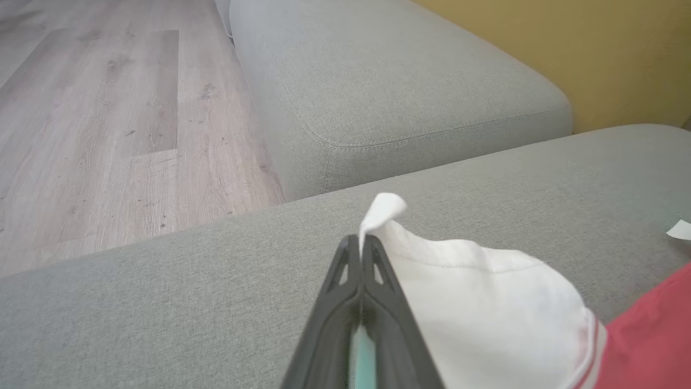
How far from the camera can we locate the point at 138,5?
222.0 cm

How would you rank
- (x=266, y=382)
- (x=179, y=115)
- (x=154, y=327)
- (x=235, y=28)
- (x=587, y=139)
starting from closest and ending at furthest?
1. (x=266, y=382)
2. (x=154, y=327)
3. (x=587, y=139)
4. (x=235, y=28)
5. (x=179, y=115)

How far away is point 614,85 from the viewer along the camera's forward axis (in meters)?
0.565

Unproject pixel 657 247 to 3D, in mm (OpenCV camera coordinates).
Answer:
(288, 48, 259)

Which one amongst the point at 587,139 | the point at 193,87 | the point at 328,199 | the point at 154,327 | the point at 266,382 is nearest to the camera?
the point at 266,382

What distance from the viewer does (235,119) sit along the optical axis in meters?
1.150

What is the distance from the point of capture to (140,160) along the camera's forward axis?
971mm

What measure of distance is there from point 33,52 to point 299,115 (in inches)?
77.73

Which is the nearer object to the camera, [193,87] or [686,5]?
[686,5]

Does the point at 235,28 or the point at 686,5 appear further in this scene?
the point at 235,28

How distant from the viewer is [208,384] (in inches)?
7.28

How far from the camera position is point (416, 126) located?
1.596 feet

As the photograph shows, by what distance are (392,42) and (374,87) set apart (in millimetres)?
195

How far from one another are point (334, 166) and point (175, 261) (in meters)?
0.258

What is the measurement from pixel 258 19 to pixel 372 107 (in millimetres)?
584

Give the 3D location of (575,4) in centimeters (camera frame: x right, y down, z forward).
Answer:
(45.4, -37.8, 60.0)

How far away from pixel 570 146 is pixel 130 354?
1.749ft

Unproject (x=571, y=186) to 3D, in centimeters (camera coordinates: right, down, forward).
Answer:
(25.1, -0.9, 32.9)

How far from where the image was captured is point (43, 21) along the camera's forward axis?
78.81 inches

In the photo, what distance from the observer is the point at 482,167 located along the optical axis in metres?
0.374

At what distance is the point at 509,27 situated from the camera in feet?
2.479

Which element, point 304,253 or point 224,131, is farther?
point 224,131

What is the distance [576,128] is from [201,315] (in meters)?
0.771
